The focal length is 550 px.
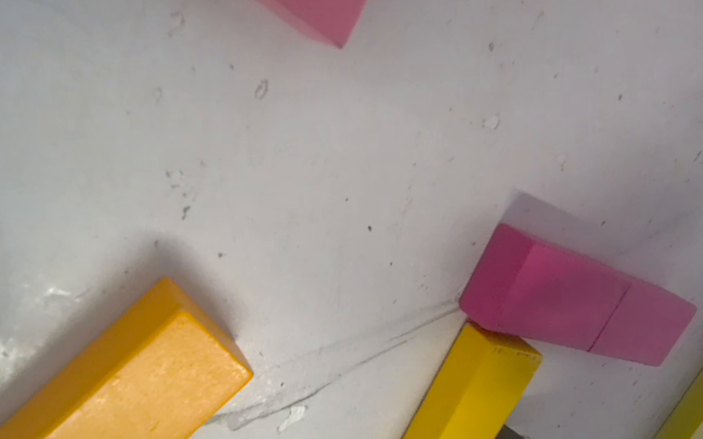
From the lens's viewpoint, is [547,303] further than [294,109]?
Yes

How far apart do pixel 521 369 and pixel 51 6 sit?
0.161 m

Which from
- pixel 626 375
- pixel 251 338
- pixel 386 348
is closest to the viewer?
pixel 251 338

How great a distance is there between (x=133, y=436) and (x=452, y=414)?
0.343 ft

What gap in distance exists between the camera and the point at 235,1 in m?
0.112

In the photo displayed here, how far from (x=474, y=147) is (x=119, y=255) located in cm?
9.5

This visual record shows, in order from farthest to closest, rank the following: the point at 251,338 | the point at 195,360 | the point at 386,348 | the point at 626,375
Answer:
1. the point at 626,375
2. the point at 386,348
3. the point at 251,338
4. the point at 195,360

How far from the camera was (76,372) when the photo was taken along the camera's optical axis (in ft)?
0.381

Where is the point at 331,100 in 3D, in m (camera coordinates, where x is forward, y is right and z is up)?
(0.130, -0.005, 0.024)

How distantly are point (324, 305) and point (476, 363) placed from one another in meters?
0.059

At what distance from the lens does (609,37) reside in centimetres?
16.8

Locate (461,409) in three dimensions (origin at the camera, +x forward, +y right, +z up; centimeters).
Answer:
(18.0, 3.7, -6.0)

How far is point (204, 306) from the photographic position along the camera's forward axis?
0.132m

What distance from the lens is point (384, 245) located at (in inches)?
6.01

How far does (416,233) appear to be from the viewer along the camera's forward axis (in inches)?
6.21

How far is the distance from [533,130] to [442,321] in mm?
59

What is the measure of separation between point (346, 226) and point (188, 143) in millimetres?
46

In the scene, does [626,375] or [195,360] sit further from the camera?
[626,375]

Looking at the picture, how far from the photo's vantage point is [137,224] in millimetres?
116

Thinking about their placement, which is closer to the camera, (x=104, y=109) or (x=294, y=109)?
(x=104, y=109)

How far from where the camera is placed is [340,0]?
108mm

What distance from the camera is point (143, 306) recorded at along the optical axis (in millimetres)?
120

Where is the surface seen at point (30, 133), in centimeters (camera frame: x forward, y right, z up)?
(10.1, -5.9, 1.4)
